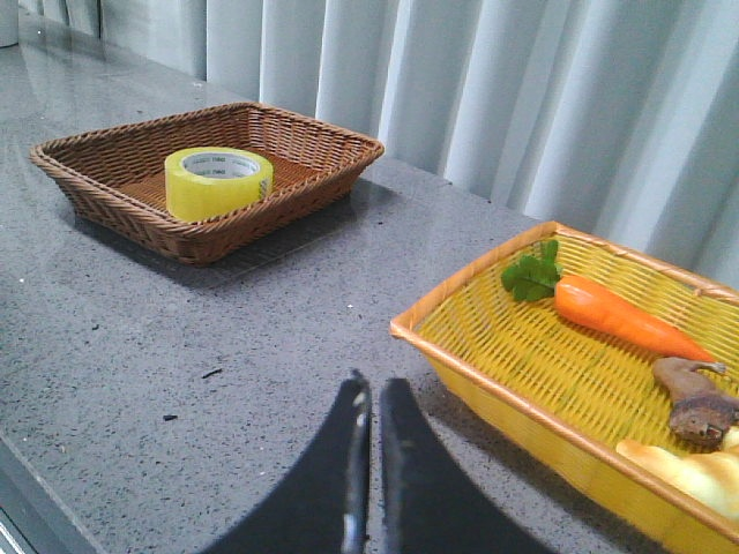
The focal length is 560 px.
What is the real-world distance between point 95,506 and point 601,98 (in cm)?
66.3

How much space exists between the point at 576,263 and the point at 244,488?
15.13 inches

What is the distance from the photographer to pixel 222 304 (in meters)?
0.494

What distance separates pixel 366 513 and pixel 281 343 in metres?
0.388

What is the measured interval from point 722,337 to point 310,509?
0.527 metres

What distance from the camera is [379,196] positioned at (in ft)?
2.416

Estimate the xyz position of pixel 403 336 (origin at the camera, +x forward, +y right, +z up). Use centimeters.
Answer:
(38.5, 2.0, -4.9)

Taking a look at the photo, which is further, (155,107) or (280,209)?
(155,107)

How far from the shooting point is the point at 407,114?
0.860m

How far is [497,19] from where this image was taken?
72.7 centimetres

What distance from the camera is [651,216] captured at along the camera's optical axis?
0.691 meters

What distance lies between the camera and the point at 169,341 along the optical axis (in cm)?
44.4

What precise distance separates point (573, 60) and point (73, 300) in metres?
0.605

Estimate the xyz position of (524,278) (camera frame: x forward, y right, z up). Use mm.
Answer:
(523, 139, -13)

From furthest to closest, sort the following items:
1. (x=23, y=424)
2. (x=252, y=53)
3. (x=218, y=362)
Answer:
(x=252, y=53) > (x=218, y=362) > (x=23, y=424)

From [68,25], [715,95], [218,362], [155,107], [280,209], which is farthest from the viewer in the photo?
[68,25]

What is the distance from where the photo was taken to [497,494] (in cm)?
36.2

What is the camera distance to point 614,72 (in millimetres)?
677

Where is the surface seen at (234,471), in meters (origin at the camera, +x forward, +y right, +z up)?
(0.349, -0.086, -0.127)

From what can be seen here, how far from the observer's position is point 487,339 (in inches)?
18.83

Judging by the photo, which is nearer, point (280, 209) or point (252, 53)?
point (280, 209)

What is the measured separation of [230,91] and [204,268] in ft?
2.078

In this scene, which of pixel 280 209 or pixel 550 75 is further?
pixel 550 75
